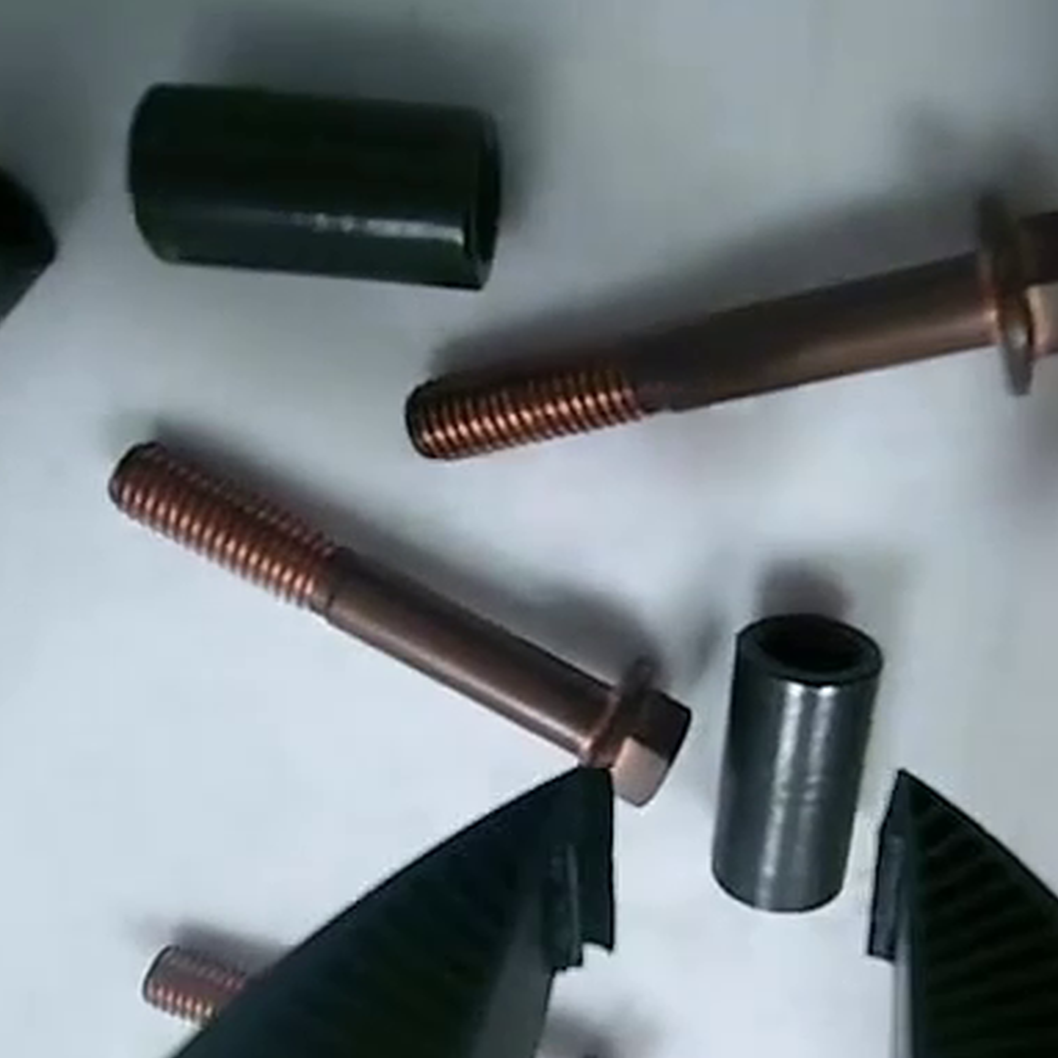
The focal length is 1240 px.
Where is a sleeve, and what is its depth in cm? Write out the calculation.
Pixel: (796, 761)
Edge pixels: (776, 913), (814, 614)
Size in the image = √((814 − 776)² + (913 − 614)²) = 301 px
Actual size ≈ 3.7 cm
Depth = focal length × actual size / size in the image = 1240 × 3.7 / 301 = 15.2 cm
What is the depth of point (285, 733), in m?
0.167
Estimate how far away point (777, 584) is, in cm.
15.3
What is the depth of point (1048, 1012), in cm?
9.6
